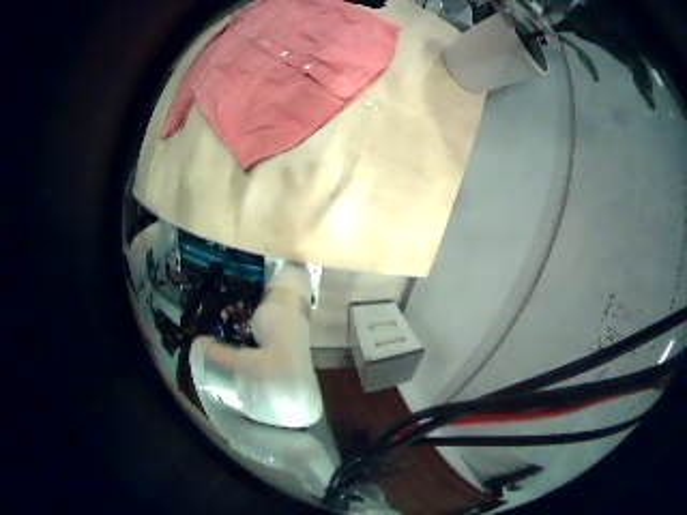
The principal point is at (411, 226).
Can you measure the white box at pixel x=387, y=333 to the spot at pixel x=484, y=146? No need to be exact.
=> 137 cm
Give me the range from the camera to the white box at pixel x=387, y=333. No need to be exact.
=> 95 cm
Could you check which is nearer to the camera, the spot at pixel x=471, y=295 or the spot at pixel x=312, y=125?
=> the spot at pixel x=312, y=125
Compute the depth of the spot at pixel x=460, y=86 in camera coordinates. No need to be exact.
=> 34 cm
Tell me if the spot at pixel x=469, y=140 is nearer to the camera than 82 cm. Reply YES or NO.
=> YES
